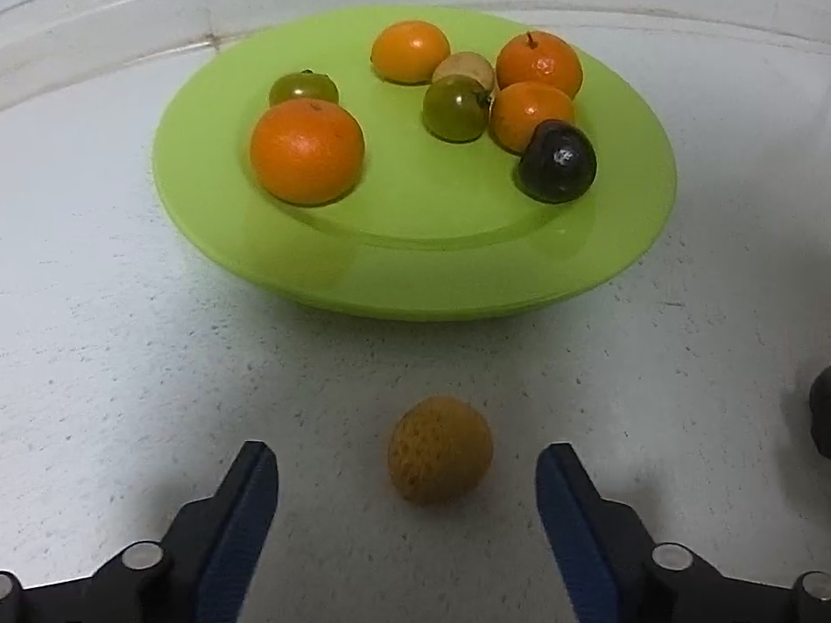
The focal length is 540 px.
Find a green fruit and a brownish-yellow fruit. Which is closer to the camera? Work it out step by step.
Green fruit: pixel (454, 102), depth ~ 20.3 cm
Brownish-yellow fruit: pixel (439, 446), depth ~ 12.3 cm
Comparison: 12.3 < 20.3
Answer: brownish-yellow fruit
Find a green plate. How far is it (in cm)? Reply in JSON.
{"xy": [439, 233], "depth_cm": 18.7}
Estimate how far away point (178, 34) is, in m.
0.277
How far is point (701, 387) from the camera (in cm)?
16.0
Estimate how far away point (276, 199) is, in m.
0.187
